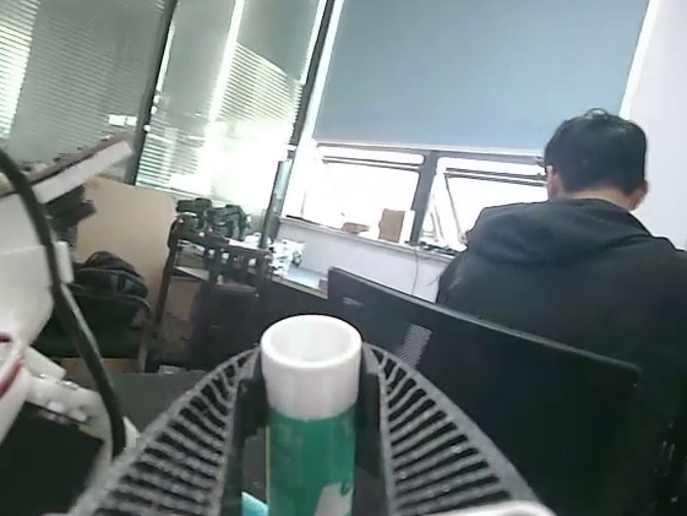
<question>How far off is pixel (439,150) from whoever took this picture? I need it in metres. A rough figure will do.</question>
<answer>2.58</answer>
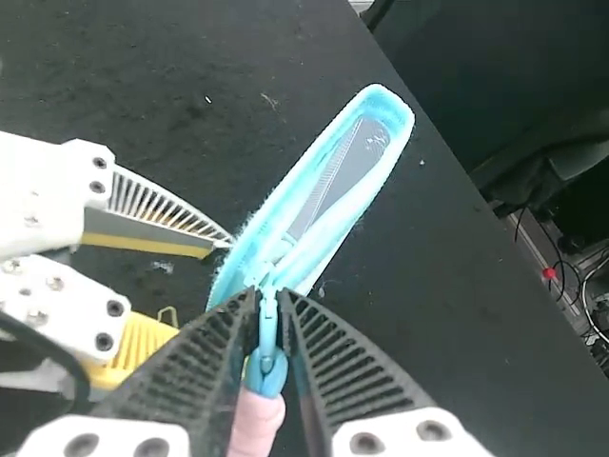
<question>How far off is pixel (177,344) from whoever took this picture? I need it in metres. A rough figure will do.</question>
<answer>0.10</answer>
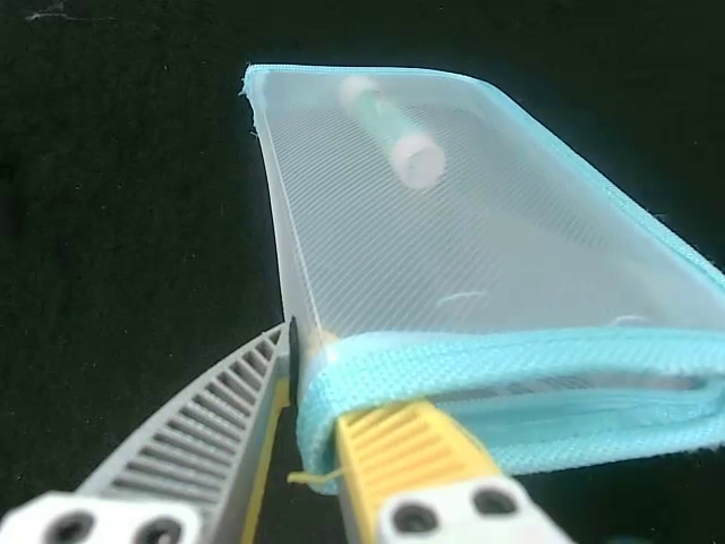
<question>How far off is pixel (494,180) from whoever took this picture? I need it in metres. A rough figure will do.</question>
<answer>0.26</answer>
